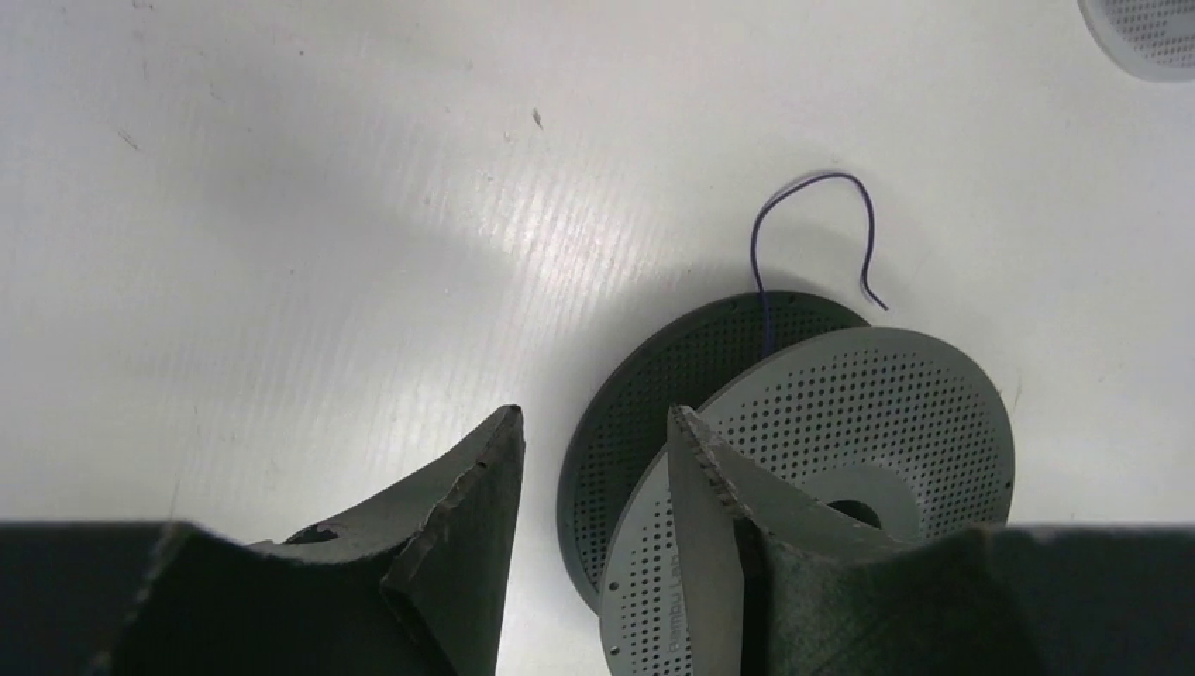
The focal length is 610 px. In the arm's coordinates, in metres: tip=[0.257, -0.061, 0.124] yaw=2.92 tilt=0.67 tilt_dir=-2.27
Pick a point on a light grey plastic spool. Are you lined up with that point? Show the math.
Light grey plastic spool: at (864, 414)
Where the gripper would land if it went straight down: (501, 317)
Error right in the image ≈ 0.128 m
Error up in the image ≈ -0.033 m
Image right, in the arm's axes = (cos(yaw), sin(yaw)) = (cos(2.92), sin(2.92)) = (-0.976, 0.220)
Image up, in the arm's axes = (-sin(yaw), cos(yaw)) = (-0.220, -0.976)
Move = error right * image right + error up * image up = 0.128 * (-0.976, 0.220) + (-0.033) * (-0.220, -0.976) = (-0.118, 0.060) m
New position = tip + move = (0.257, -0.061) + (-0.118, 0.060) = (0.139, -0.001) m
Distance to move = sqrt((-0.118)^2 + 0.060^2) = 0.132 m
Lined up (within 0.02 m)? 0.132 >= 0.02, so no
